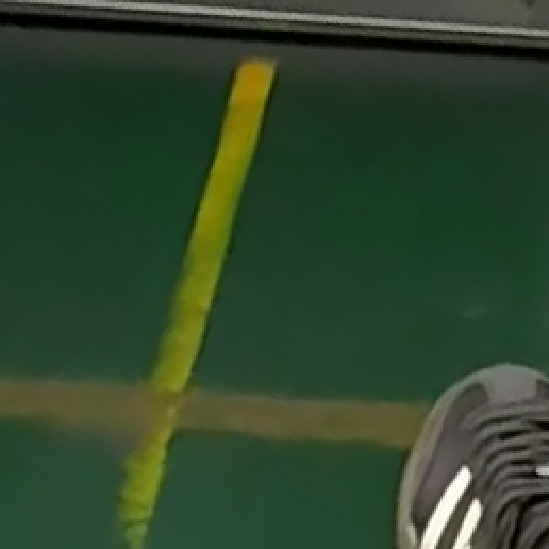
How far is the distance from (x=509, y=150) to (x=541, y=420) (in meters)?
0.414

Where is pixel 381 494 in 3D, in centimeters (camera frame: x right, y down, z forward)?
(5.2, 10.6, 65.2)

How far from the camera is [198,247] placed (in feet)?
2.697

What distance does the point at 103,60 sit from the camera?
3.218 ft

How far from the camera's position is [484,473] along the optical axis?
0.588m

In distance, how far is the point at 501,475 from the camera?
56.7cm

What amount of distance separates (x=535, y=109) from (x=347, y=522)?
0.452 m

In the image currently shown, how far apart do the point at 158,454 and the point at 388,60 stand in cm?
40.3

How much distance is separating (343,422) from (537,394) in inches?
4.20

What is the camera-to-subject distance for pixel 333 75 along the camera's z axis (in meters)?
0.976

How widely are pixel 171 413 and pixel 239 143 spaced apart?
25.9 centimetres

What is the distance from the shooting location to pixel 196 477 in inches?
26.11

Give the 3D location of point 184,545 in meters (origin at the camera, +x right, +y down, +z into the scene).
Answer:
(-0.042, 0.126, 0.634)

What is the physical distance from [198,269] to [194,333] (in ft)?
0.209

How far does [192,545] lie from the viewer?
2.081 feet

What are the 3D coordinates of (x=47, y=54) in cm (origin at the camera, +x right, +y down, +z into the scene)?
(-15.8, -15.4, 98.3)

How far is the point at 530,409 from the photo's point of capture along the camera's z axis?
629mm

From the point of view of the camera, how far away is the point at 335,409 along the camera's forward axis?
0.713 m
